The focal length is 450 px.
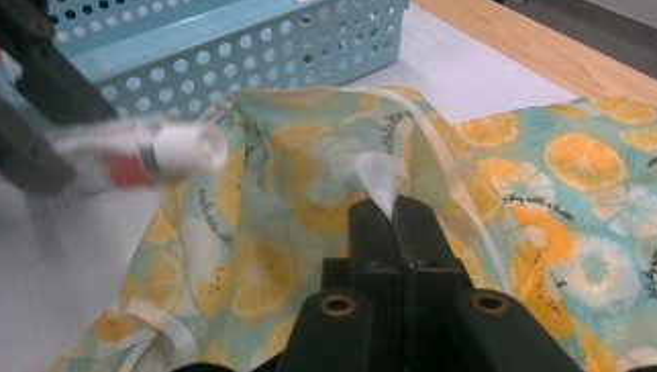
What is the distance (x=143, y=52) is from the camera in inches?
16.66

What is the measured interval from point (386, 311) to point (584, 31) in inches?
71.29

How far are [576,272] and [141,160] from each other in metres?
0.22

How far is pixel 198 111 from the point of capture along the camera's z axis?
307 millimetres

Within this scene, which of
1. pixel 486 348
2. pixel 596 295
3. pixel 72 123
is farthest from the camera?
pixel 596 295

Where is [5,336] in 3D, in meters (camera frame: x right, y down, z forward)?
(-0.175, 0.081, 0.241)

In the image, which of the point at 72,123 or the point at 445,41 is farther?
the point at 445,41

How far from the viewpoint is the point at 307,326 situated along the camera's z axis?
0.215ft

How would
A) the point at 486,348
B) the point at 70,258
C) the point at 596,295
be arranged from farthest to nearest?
the point at 70,258 → the point at 596,295 → the point at 486,348

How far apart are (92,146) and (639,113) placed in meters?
0.34

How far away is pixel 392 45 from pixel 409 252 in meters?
0.31

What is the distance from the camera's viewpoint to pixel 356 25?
0.33 m

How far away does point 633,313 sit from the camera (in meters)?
0.21

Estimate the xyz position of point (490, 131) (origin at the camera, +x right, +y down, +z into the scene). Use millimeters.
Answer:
(112, -37, 304)

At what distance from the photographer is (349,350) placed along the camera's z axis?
60mm

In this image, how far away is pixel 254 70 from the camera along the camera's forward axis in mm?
310

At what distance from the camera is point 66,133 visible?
151mm

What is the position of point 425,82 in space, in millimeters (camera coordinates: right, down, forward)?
(79, -84, 363)

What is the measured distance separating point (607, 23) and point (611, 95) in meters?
1.44

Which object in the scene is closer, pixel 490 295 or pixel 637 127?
pixel 490 295

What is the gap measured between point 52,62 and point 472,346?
0.17 m

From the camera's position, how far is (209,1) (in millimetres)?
464

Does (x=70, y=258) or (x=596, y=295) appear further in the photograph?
(x=70, y=258)
